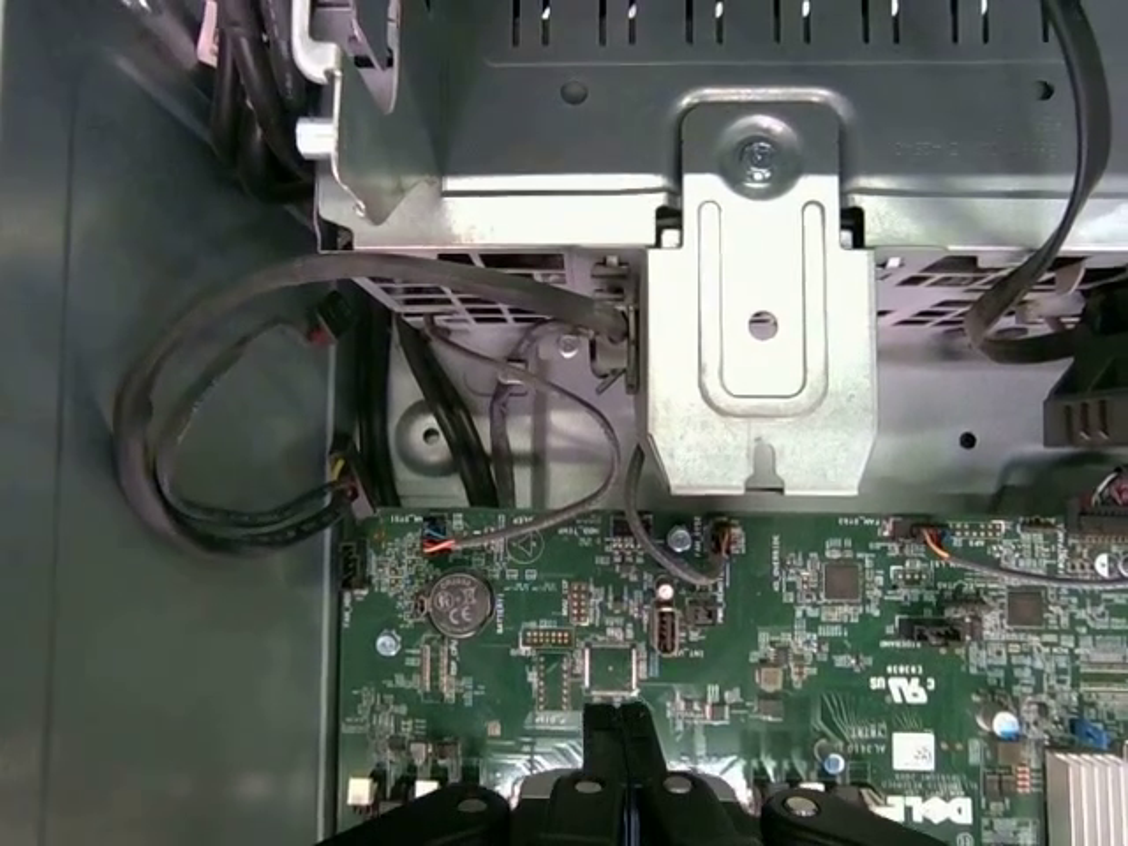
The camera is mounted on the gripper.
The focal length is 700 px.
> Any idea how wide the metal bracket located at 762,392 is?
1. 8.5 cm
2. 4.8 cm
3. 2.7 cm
2. 4.8 cm
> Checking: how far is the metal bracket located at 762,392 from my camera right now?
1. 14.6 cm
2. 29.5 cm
1. 14.6 cm
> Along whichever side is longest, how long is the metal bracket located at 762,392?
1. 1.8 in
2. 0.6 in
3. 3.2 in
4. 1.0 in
3. 3.2 in
